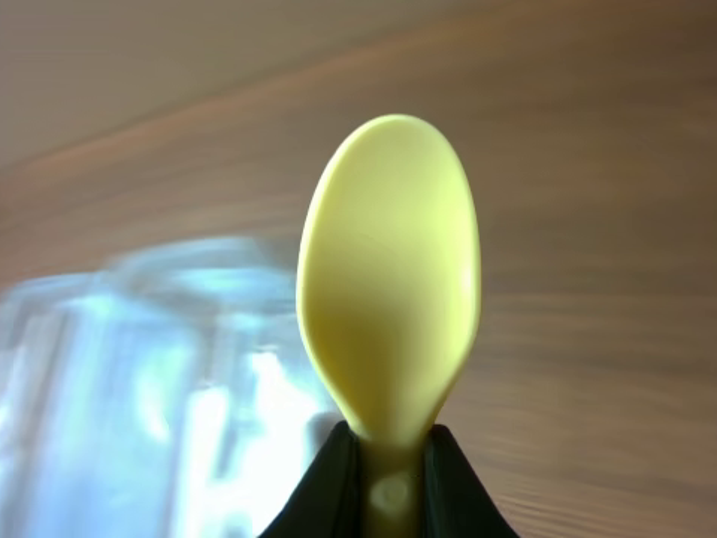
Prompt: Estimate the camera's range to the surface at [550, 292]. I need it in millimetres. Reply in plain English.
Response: The surface at [550, 292] is at a depth of 268 millimetres.

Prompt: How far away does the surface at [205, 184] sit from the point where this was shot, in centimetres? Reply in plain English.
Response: Looking through the camera, the surface at [205, 184] is about 46.3 centimetres away.

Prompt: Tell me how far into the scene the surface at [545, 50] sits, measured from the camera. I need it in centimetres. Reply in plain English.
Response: The depth of the surface at [545, 50] is 31.9 centimetres.

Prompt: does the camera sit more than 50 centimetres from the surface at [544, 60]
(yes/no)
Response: No

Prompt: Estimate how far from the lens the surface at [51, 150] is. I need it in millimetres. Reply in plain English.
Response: The distance from the camera to the surface at [51, 150] is 655 millimetres.

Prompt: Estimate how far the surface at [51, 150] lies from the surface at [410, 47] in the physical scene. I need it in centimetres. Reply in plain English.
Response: The distance separating the surface at [410, 47] and the surface at [51, 150] is roughly 51.8 centimetres.

